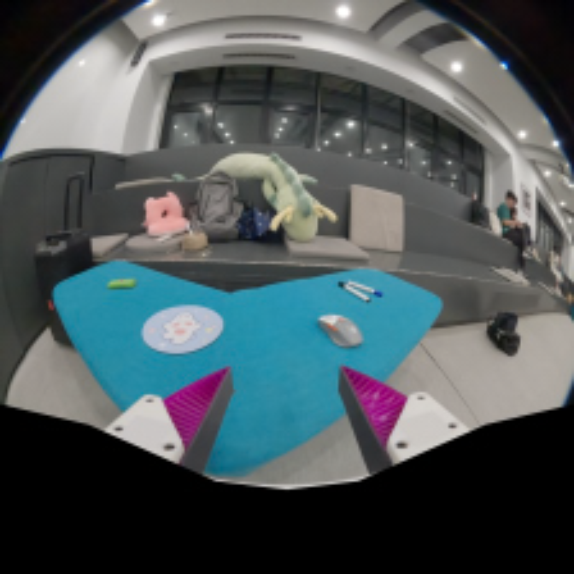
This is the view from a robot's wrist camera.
* **nearer the camera, the beige cushion at <375, 213> or pixel <267, 131>:** beige cushion at <375, 213>
* **measured distance pixel <413, 229> to pixel <275, 196> (meters):** 1.2
* **grey sofa position in the image:** <103, 206>
* **can see the whiteboard markers:** Y
* **the small grey mouse camera range (meters):** 0.5
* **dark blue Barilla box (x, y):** Not in this picture
